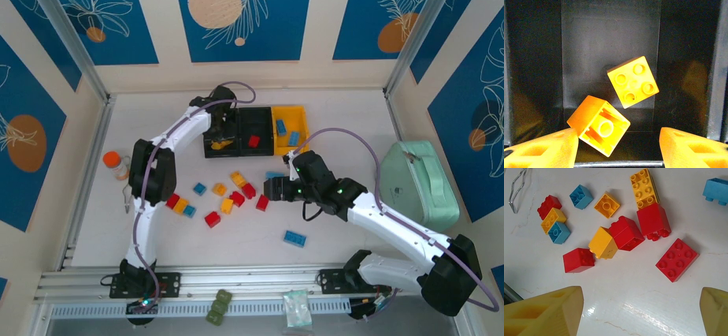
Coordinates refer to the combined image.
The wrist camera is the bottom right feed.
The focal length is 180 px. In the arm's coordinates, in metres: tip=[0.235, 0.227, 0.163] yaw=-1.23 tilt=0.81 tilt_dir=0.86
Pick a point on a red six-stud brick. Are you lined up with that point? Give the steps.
Red six-stud brick: pixel (677, 259)
Spot straight below the gripper: (695, 281)
Error right in the picture: about -0.017 m
Error up in the picture: about 0.027 m
Picture right, in the arm's axes = (cos(yaw), sin(yaw)) = (cos(-1.23), sin(-1.23)) = (0.334, -0.942)
Picture up, in the arm's axes = (-sin(yaw), cos(yaw)) = (0.942, 0.334)
Move = error right * picture right + error up * picture up = -0.017 * (0.334, -0.942) + 0.027 * (0.942, 0.334) = (0.020, 0.025) m
Goal = tip + move = (0.235, 0.227) + (0.020, 0.025) = (0.255, 0.252) m
Length of the move = sqrt(0.020^2 + 0.025^2) = 0.032 m
Lined up (within 0.02 m)? 0.032 >= 0.02, so no
